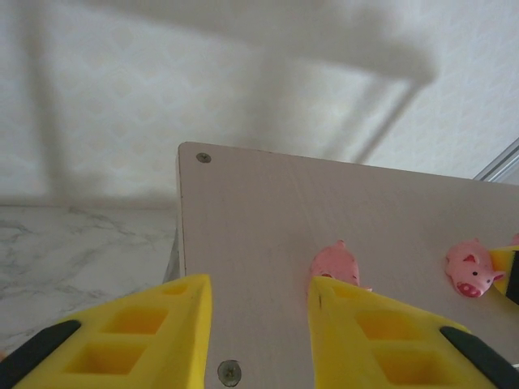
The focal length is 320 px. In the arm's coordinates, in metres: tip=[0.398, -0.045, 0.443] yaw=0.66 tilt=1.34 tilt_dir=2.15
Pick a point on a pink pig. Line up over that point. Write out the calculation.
Pink pig: pixel (471, 271)
Where the gripper would land: (204, 375)
Error right in the image: about 0.189 m
Error up in the image: about 0.086 m
Image right, in the arm's axes = (cos(yaw), sin(yaw)) = (cos(0.66), sin(0.66)) = (0.790, 0.613)
Image up, in the arm's axes = (-sin(yaw), cos(yaw)) = (-0.613, 0.790)
Move = error right * image right + error up * image up = 0.189 * (0.790, 0.613) + 0.086 * (-0.613, 0.790) = (0.097, 0.184) m
New position = tip + move = (0.398, -0.045) + (0.097, 0.184) = (0.495, 0.139) m
Distance to move = sqrt(0.097^2 + 0.184^2) = 0.208 m
Lined up to begin with (within 0.02 m)? 0.208 >= 0.02, so no
